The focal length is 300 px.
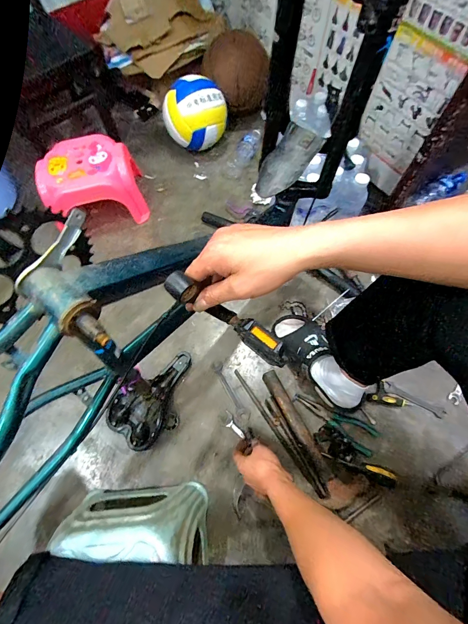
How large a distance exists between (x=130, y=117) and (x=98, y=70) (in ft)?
0.535

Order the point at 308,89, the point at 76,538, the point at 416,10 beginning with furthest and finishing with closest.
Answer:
the point at 308,89 > the point at 416,10 > the point at 76,538

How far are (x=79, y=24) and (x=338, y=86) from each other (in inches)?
34.03

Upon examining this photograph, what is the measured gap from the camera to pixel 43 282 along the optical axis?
28.9 centimetres

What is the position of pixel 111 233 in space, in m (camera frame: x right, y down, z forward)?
(-0.401, -0.256, 0.973)

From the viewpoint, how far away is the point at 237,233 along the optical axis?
0.964ft

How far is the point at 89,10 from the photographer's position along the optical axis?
974 millimetres

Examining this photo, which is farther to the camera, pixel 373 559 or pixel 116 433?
pixel 116 433

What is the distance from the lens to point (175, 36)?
3.539 ft

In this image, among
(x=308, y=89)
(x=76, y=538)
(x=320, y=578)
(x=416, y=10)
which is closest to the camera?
(x=320, y=578)

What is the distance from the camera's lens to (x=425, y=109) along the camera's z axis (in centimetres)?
73.8

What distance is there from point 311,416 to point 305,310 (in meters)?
0.276

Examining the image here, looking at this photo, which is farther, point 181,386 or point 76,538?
point 181,386

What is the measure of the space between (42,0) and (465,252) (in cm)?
151.5

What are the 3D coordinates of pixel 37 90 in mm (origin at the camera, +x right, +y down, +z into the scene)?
(-642, -722, 963)

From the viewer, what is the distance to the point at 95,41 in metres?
1.015

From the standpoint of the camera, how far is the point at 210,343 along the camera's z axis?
2.656ft

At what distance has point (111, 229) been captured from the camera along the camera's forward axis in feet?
3.203

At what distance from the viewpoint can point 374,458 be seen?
692 mm

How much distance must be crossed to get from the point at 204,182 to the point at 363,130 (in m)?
0.499

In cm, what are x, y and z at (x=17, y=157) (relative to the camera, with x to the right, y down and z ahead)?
(-73.7, -52.5, 100.2)

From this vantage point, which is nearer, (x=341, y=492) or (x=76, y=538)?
(x=76, y=538)

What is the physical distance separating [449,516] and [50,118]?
156.4 cm
